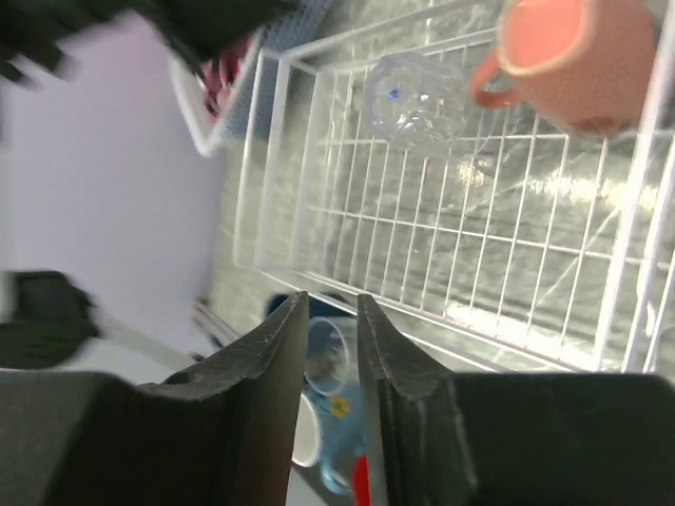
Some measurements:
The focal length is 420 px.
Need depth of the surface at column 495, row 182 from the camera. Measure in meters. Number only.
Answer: 0.399
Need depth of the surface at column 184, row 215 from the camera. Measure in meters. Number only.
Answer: 0.859
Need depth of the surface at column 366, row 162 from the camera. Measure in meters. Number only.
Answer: 0.536
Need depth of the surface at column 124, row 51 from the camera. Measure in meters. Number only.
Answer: 0.726
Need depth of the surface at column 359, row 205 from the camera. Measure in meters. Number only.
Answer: 0.545
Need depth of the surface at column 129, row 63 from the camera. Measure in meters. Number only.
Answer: 0.735
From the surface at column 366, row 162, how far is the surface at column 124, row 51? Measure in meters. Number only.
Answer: 0.518
